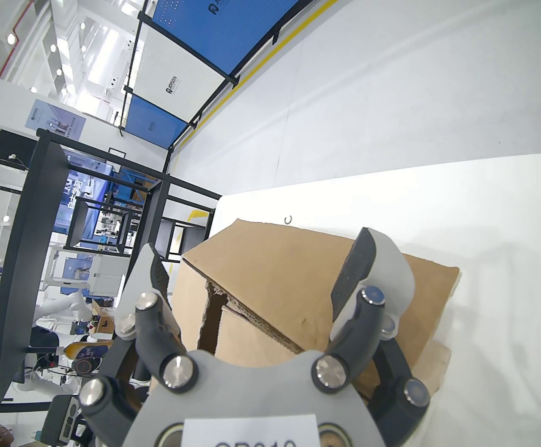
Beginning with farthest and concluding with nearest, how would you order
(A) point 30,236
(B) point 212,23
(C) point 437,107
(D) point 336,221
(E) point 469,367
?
(B) point 212,23, (C) point 437,107, (A) point 30,236, (D) point 336,221, (E) point 469,367

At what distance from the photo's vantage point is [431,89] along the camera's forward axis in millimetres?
766

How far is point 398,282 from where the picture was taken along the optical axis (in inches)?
3.02

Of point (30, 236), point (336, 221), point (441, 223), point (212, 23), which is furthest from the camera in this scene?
point (212, 23)

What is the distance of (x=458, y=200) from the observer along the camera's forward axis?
0.191 m

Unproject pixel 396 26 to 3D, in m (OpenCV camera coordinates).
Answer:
(0.706, -1.031, 0.932)

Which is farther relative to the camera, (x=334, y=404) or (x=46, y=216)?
(x=46, y=216)

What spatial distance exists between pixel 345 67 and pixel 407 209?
4.475 ft

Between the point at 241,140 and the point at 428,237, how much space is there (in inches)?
79.39

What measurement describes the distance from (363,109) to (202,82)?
7.619ft

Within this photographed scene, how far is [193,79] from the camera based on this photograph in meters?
2.480

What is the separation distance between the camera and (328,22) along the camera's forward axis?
4.475 feet

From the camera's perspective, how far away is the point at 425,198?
214 mm

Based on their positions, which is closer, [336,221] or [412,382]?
[412,382]

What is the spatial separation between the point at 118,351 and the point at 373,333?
9.0 centimetres

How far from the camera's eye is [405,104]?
842 millimetres

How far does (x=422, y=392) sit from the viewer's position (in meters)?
0.061

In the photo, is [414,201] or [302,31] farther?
[302,31]

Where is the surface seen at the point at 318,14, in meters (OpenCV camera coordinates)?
(0.460, -1.672, 1.473)

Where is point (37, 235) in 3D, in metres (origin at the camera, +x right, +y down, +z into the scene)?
(-0.735, 0.034, 0.642)

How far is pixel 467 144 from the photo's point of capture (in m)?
0.645

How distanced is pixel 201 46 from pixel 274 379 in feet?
9.577

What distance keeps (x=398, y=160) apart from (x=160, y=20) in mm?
2573
